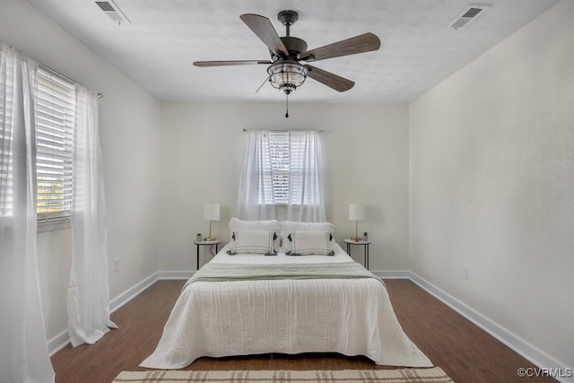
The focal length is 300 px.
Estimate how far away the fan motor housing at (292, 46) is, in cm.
203.3
